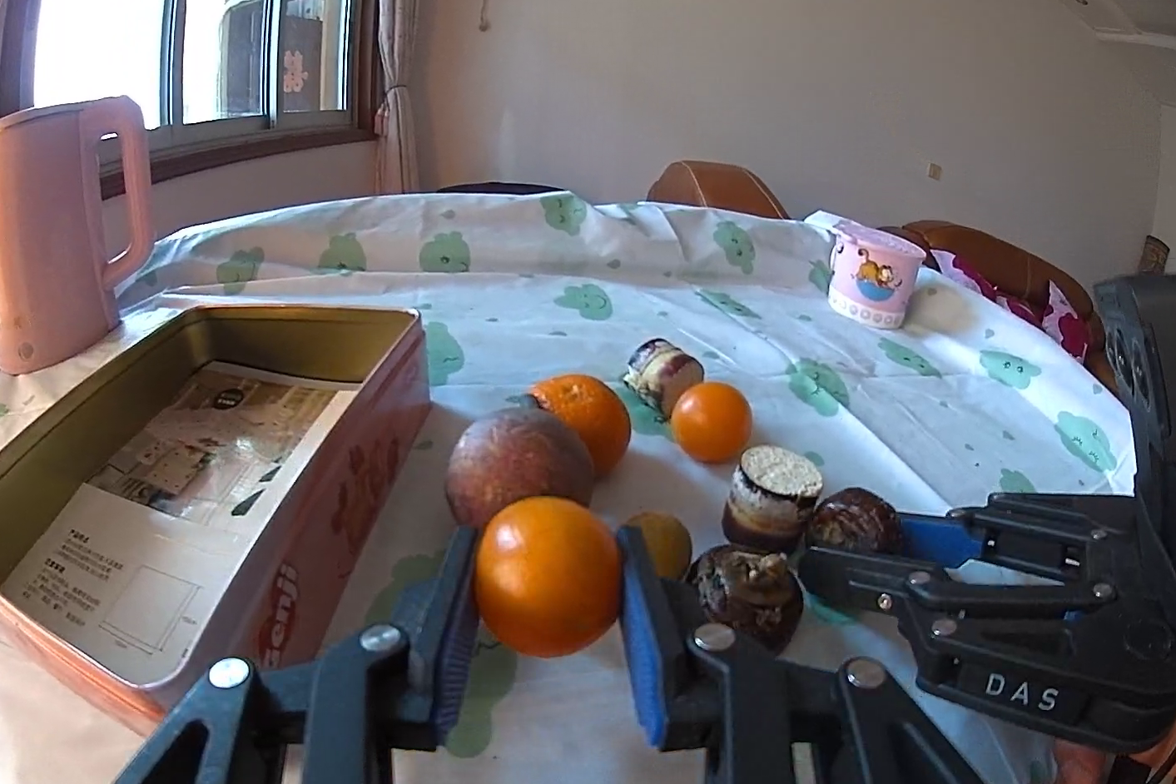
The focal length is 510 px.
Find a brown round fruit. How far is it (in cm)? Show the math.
Pixel: (518, 464)
Edge pixels: (445, 478), (584, 442)
Size in the image = √((584 − 445)² + (478 − 442)²) = 144 px
Physical size ≈ 4.4 cm
Distance from the camera = focal length × physical size ÷ size in the image = 510 × 4.4 ÷ 144 = 15.6 cm
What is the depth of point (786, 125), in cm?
203.8
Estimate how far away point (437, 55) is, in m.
2.08
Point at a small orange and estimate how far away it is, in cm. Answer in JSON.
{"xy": [547, 585], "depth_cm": 9.4}
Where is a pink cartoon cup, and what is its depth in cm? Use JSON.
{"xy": [875, 281], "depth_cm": 39.3}
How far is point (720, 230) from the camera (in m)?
0.48
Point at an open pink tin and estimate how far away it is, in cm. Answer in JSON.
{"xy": [364, 477], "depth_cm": 16.4}
